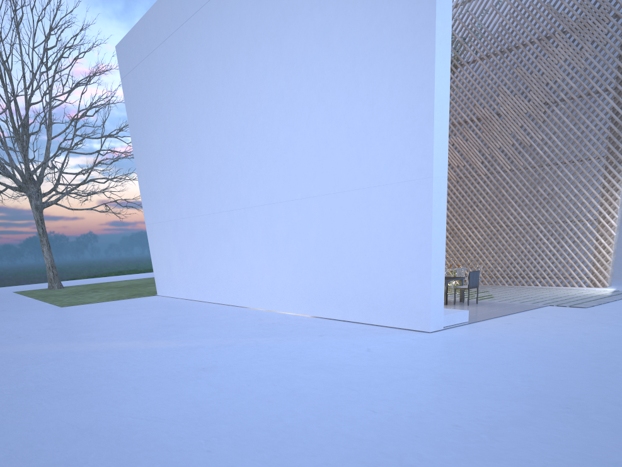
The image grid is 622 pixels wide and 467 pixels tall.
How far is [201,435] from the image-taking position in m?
2.67

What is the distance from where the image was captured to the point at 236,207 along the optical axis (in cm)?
818

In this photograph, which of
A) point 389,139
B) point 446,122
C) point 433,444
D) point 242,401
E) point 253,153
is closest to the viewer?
point 433,444

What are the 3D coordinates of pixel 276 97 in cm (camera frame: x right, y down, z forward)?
(-41, -147, 716)

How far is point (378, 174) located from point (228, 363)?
2487 millimetres

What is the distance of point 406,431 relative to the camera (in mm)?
2530

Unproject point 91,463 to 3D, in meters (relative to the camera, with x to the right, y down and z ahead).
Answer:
(-1.09, 1.07, 2.36)

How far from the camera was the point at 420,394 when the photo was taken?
10.3ft

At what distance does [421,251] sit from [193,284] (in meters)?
5.56

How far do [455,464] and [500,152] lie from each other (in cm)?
755

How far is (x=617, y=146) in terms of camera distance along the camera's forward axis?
783 centimetres

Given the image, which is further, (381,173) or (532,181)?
(532,181)

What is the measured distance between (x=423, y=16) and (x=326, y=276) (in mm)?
2573

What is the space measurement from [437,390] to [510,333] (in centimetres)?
199

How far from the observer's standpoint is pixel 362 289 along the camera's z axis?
5979 mm

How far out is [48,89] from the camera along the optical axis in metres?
14.6

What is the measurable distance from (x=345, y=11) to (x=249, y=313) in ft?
11.7

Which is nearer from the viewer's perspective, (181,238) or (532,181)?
(532,181)

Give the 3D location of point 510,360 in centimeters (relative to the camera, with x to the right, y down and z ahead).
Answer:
(151, 90, 387)

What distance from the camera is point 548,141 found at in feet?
27.7

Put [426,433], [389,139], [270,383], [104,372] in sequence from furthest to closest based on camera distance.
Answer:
[389,139], [104,372], [270,383], [426,433]

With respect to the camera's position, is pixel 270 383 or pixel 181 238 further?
pixel 181 238

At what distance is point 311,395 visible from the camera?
10.8ft
